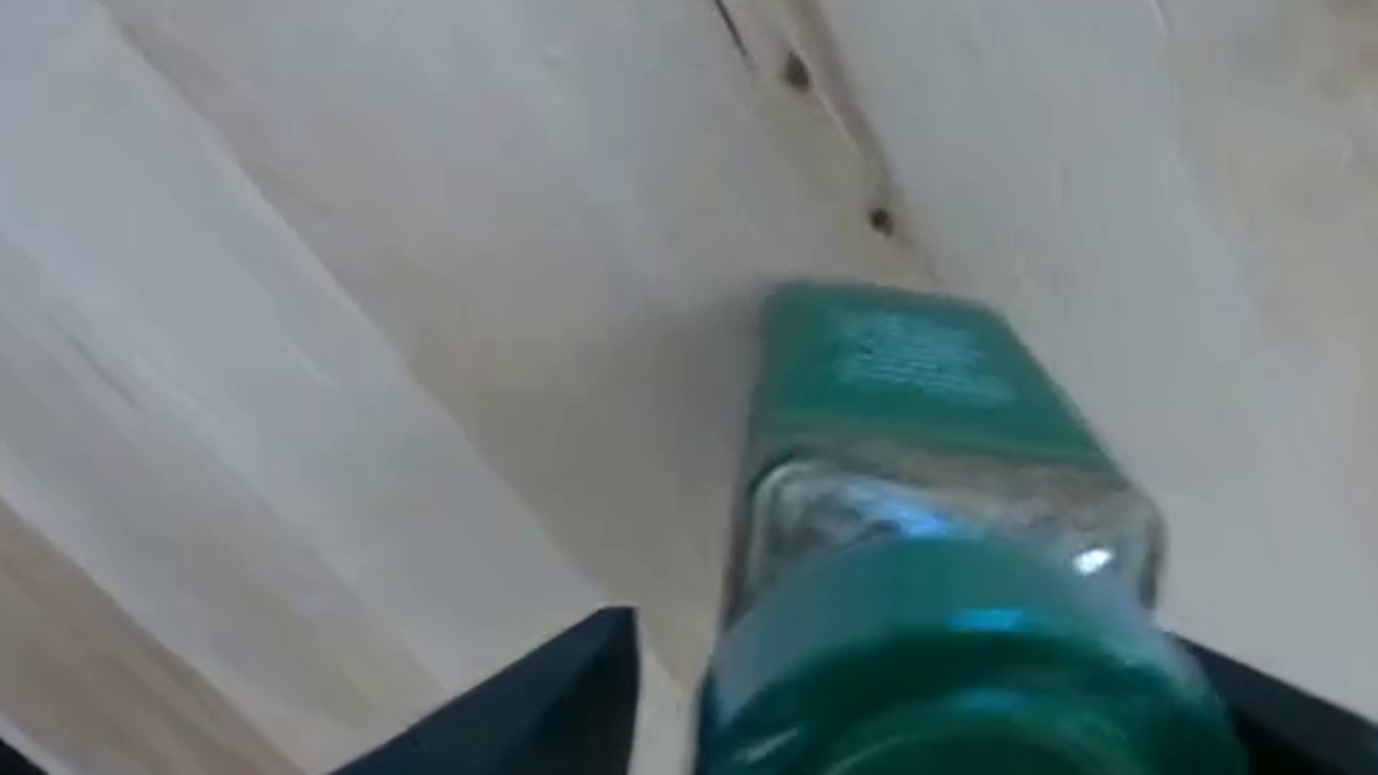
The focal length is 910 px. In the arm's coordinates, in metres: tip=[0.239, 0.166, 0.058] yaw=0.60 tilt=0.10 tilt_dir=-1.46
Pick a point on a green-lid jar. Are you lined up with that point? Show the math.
Green-lid jar: pixel (947, 739)
Spot straight below the gripper: (870, 642)
Offset right in the image ≈ 0.003 m
Offset up in the image ≈ 0.020 m, ignoring height (the point only appears below the landing spot because of the viewpoint)
Image right, in the arm's axes = (cos(yaw), sin(yaw)) = (cos(0.60), sin(0.60)) = (0.825, 0.565)
Image up, in the arm's axes = (-sin(yaw), cos(yaw)) = (-0.565, 0.825)
Move = offset right × image right + offset up × image up = 0.003 × (0.825, 0.565) + 0.020 × (-0.565, 0.825) = (-0.009, 0.018) m
Goal = tip + move = (0.239, 0.166) + (-0.009, 0.018) = (0.230, 0.184) m
Distance to move = √((-0.009)² + 0.018²) = 0.02012 m
Lined up (within 0.02 m)? 0.02012 ≥ 0.02, so no
